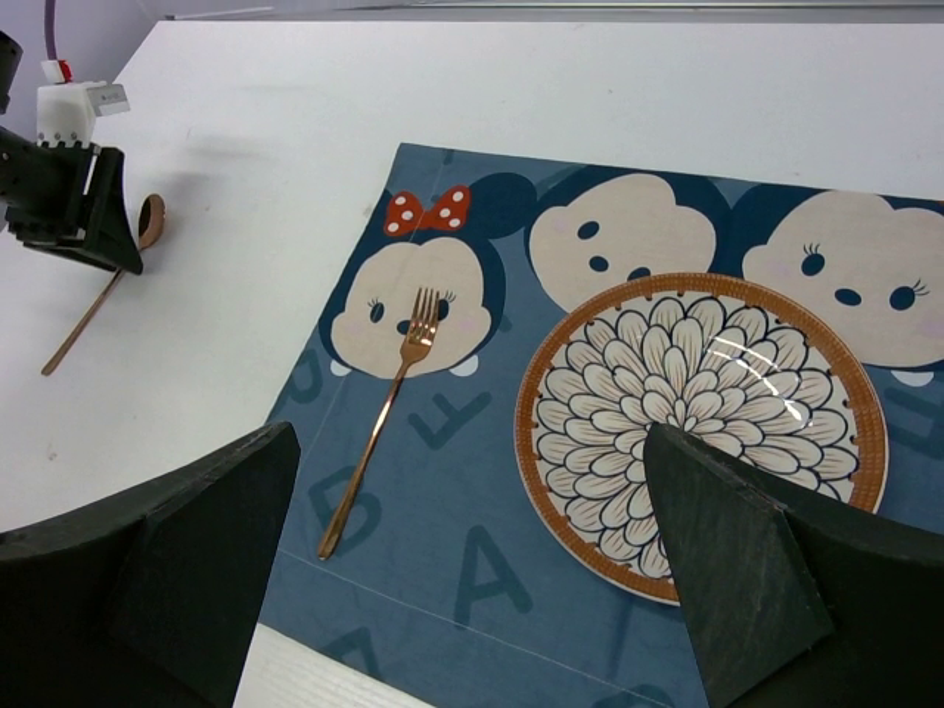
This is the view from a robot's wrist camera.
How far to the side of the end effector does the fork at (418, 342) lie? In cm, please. With respect to the gripper tips, the lateral displacement of the fork at (418, 342) is 4.0 centimeters left.
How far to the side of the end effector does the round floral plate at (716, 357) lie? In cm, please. With respect to the gripper tips, the lateral displacement of the round floral plate at (716, 357) is 16.1 centimeters right.
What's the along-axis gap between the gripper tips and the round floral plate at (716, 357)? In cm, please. Along the tool axis, the round floral plate at (716, 357) sits beyond the tool tip by 16.3 centimeters.
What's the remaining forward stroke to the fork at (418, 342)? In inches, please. In the gripper's forward direction, the gap from the tips to the fork at (418, 342) measures 8.7 inches.
